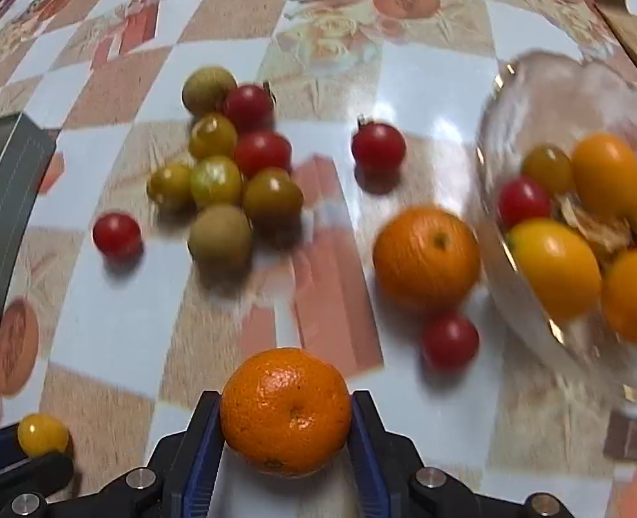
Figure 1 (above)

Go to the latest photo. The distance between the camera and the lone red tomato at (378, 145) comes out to 0.150 meters.
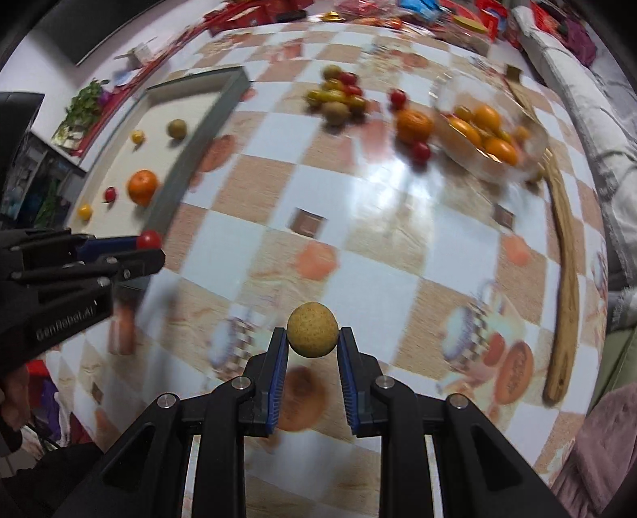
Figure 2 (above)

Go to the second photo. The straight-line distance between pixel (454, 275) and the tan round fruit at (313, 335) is 0.126 meters.
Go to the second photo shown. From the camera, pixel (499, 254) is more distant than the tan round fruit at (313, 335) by 0.062 meters.
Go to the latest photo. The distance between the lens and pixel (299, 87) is 0.257 meters.
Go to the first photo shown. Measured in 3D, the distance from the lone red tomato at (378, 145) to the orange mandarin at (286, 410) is 0.103 meters.
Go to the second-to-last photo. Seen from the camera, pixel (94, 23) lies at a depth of 0.255 meters.
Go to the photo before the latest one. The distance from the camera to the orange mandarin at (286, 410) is 0.100 meters.
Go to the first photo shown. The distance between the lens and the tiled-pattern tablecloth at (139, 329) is 0.153 meters.
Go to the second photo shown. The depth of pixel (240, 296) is 0.188 meters.
